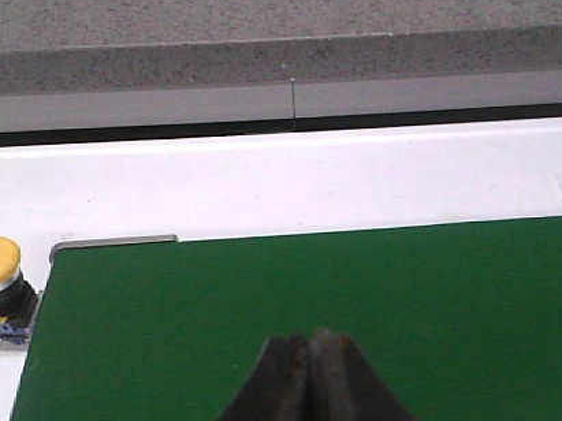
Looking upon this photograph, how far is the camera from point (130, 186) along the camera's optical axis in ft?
1.853

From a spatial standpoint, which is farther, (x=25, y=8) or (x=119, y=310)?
(x=25, y=8)

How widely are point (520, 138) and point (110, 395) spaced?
0.408m

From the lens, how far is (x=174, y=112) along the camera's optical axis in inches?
23.46

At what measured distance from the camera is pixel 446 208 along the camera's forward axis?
0.525 m

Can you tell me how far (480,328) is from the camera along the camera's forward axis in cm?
36.3

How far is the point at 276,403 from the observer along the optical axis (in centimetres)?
8.9

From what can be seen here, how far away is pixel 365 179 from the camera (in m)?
0.555

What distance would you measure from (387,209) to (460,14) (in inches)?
6.80

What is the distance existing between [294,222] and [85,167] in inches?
7.64

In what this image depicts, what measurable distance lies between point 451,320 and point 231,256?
137 mm

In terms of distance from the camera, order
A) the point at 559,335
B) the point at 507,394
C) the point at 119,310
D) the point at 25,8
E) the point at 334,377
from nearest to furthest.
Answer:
the point at 334,377
the point at 507,394
the point at 559,335
the point at 119,310
the point at 25,8

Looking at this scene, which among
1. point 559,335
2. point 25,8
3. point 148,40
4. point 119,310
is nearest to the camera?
point 559,335

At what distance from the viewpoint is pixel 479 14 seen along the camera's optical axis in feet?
1.798

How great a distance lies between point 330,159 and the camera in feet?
1.891

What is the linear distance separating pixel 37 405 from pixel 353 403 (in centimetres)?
30.2

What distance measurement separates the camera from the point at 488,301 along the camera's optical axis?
375 mm

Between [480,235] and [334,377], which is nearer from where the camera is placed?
[334,377]

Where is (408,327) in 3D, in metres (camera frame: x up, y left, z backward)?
(-0.065, -0.070, -0.367)

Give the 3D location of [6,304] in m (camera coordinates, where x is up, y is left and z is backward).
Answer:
(-0.059, 0.173, -0.431)

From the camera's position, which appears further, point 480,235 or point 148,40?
point 148,40

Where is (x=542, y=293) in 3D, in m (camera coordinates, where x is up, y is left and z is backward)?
(-0.047, -0.149, -0.377)

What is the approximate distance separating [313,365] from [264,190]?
0.451m
